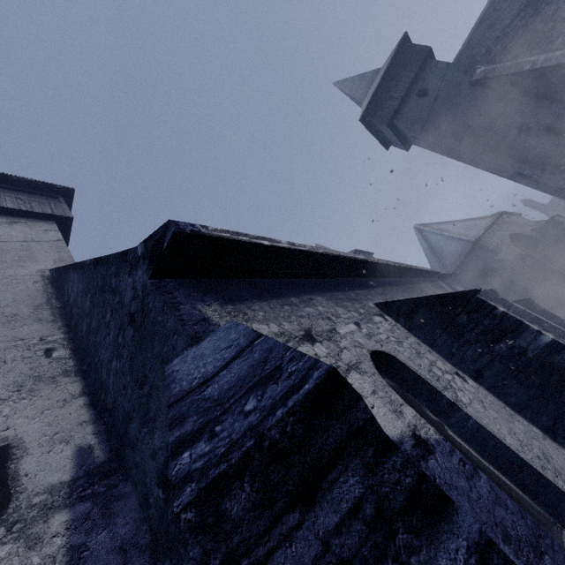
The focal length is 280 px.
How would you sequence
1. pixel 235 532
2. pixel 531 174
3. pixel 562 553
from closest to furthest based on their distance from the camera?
pixel 235 532 < pixel 562 553 < pixel 531 174

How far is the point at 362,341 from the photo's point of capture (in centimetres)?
404

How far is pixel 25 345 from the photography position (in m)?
4.40

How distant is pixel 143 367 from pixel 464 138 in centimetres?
1598

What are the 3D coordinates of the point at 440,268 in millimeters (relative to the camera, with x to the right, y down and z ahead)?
(11113, -965, 19922)

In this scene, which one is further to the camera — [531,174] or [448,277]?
[448,277]

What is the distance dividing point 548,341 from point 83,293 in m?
7.07

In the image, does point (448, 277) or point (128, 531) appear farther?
point (448, 277)

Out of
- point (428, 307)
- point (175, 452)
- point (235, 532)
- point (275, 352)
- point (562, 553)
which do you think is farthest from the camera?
point (428, 307)

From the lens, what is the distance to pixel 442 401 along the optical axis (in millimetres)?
3777

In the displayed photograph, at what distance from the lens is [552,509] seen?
3.15m

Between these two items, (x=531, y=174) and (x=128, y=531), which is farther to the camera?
(x=531, y=174)

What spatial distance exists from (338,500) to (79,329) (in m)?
5.18

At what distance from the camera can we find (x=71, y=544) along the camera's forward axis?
2.83m

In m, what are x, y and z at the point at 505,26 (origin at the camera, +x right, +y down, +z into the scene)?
(9.68, -11.14, 12.27)

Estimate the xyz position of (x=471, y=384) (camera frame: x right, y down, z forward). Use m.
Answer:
(3.00, 1.61, 4.47)

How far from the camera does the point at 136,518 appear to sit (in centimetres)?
321

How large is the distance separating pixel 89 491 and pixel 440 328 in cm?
550

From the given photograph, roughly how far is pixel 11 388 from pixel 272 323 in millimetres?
3674

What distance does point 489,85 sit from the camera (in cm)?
1245

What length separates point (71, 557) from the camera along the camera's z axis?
2.75 meters

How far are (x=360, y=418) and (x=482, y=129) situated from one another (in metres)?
16.2

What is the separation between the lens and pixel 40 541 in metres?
2.76
